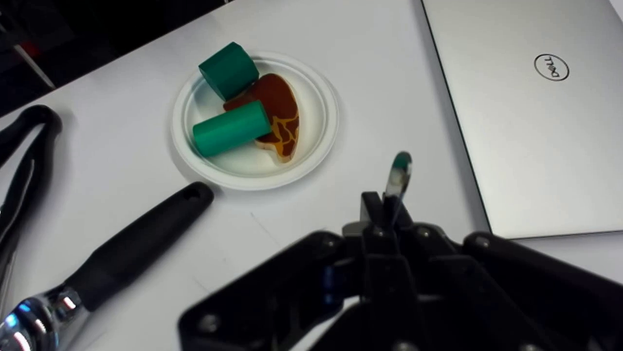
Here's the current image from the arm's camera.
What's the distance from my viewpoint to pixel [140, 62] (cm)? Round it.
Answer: 36 cm
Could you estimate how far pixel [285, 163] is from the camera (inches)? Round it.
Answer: 13 in
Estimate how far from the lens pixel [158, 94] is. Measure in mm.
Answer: 348 mm
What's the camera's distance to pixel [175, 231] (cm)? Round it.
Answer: 28 cm
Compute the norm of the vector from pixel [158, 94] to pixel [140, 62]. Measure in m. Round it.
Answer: 0.05 m
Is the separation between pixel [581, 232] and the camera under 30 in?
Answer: yep
